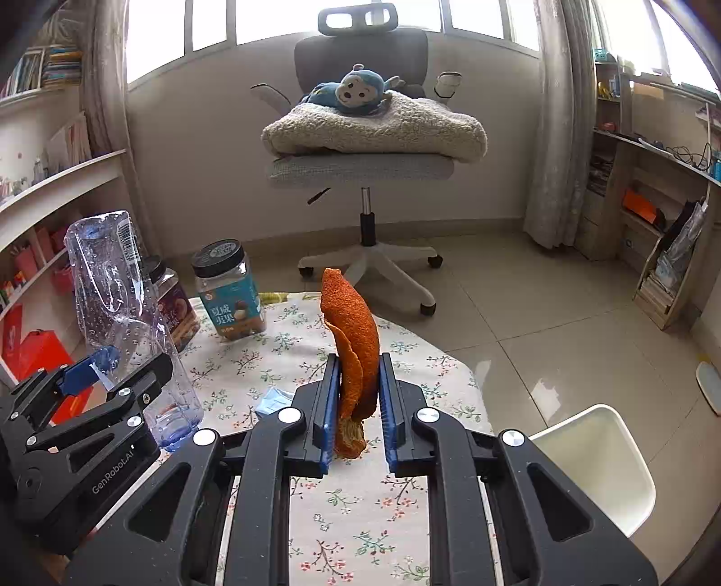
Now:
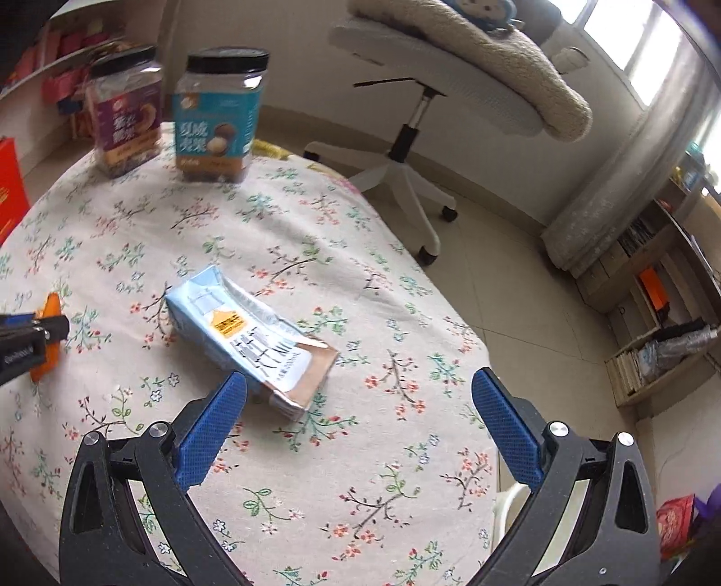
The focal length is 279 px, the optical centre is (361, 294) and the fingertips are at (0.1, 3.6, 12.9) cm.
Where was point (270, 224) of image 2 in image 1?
[294, 350]
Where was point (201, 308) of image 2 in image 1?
[275, 409]
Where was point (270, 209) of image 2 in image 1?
[290, 341]
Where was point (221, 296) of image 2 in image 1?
[283, 401]
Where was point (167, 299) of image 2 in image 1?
[255, 411]
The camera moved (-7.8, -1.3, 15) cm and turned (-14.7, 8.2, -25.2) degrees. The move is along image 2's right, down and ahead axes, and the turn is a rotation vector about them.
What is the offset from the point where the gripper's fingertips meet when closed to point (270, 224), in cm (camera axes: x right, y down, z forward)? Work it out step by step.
In image 1: (294, 350)
Lens distortion: too large to triangulate
Estimated depth: about 26.1 cm
Right of the camera: about -9.0 cm
Down from the camera: about -7.0 cm
From the fingertips = (right, down, depth) - fingertips = (-9.0, -7.0, 26.1) - (0.1, 3.6, 12.9) = (-9.1, -10.6, 13.2) cm
If I closed now, would that point be between the fingertips? no
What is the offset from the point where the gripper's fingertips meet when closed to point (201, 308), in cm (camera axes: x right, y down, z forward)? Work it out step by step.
In image 1: (275, 409)
Lens distortion: too large to triangulate
Estimated depth: about 16.1 cm
Right of the camera: about -10.5 cm
Down from the camera: about 0.9 cm
From the fingertips = (right, down, depth) - fingertips = (-10.5, 0.9, 16.1) - (0.1, 3.6, 12.9) = (-10.6, -2.7, 3.2) cm
If I closed now, would that point be between the fingertips? no
